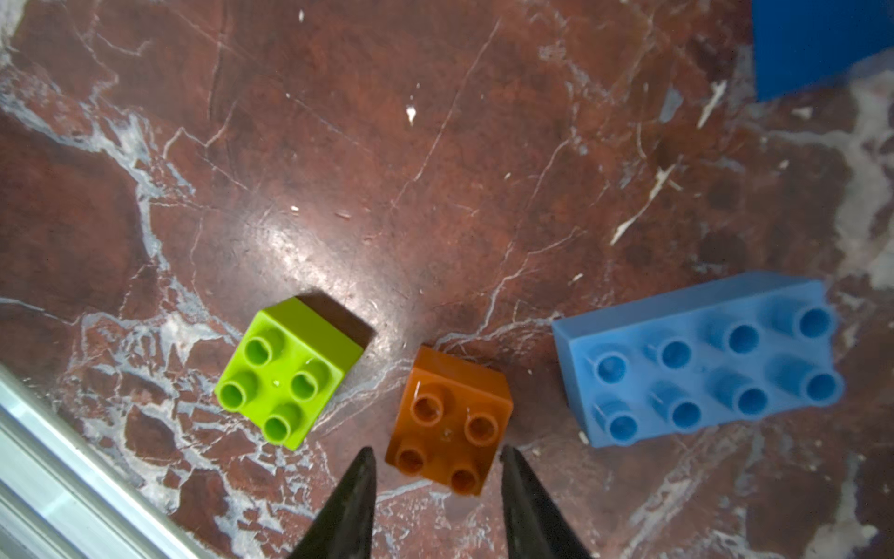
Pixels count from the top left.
Q1. Find the distance between the small orange brick and the camera. (Unit: m) Use a full sentence.
A1. In this image, the depth of the small orange brick is roughly 0.092m.

Q2. Set the gripper width for the small lime green brick: how wide is it? (Unit: m) Use a full sentence.
A2. The physical width of the small lime green brick comes out to 0.030m.

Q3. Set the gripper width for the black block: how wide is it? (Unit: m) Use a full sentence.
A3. I don't see any black block in this image.

